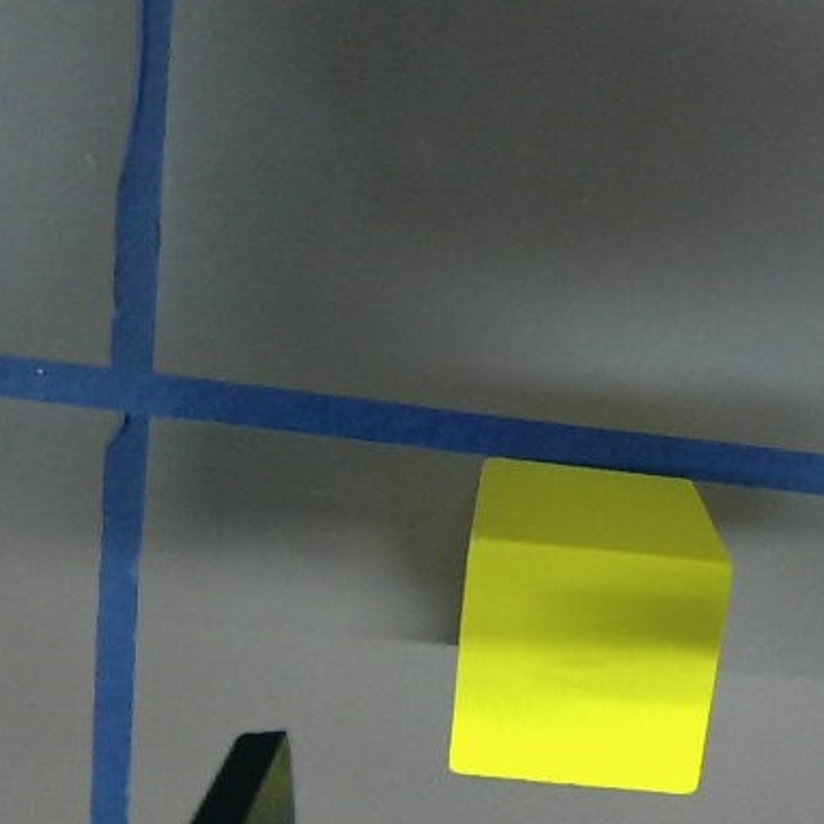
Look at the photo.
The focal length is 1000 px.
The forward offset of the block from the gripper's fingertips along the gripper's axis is 2.8 cm.
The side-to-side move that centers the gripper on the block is 0.4 cm right.
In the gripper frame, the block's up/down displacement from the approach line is 2.1 cm up.
